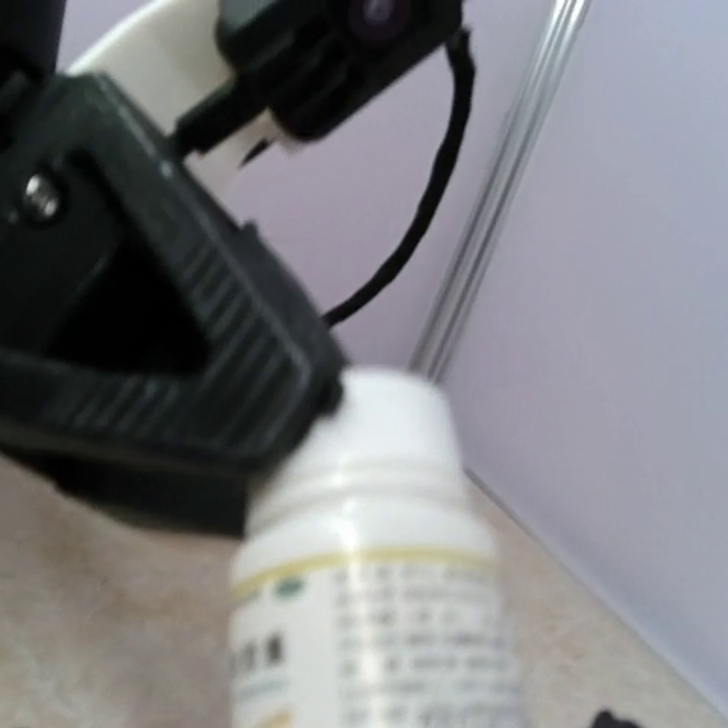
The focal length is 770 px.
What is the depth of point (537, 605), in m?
0.64
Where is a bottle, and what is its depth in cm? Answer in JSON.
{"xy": [369, 622], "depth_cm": 7.8}
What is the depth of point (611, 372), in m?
0.75
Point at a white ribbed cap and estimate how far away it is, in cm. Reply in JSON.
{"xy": [389, 440], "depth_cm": 8.9}
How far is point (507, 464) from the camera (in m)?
0.85
